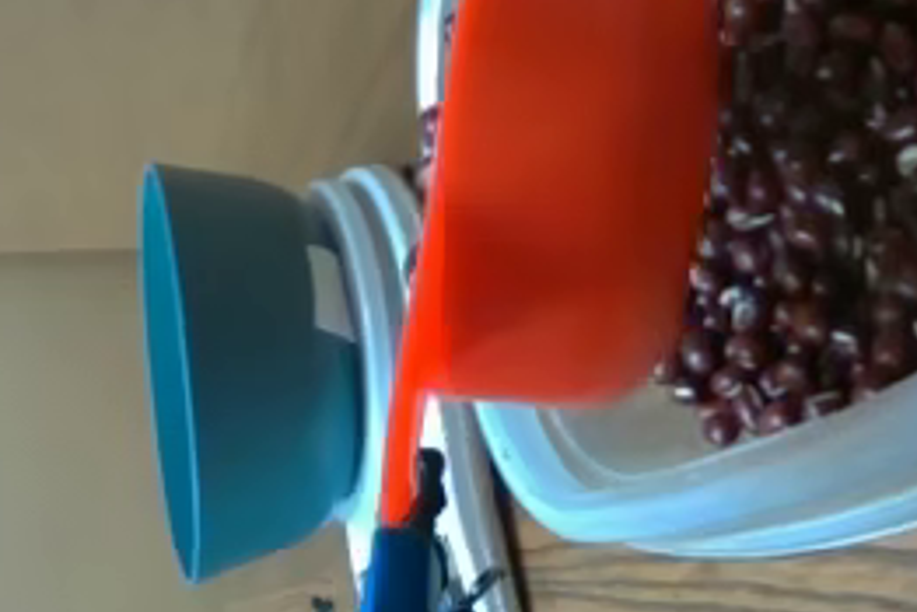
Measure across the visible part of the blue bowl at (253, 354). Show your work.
Actual size ≈ 13.9 cm
Edges: (235, 176), (270, 552)
Apparent size = √((270 - 235)² + (552 - 176)²) = 378 px
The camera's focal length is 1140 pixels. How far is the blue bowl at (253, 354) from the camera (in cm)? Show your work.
Distance from the camera = focal length × actual size / apparent size = 1140 × 13.9 / 378 = 41.9 cm
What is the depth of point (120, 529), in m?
1.21
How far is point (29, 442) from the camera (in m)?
1.19
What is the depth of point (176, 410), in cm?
52.2
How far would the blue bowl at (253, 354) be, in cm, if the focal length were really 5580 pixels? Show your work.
Distance from the camera = focal length × actual size / apparent size = 5580 × 13.9 / 378 = 205.2 cm
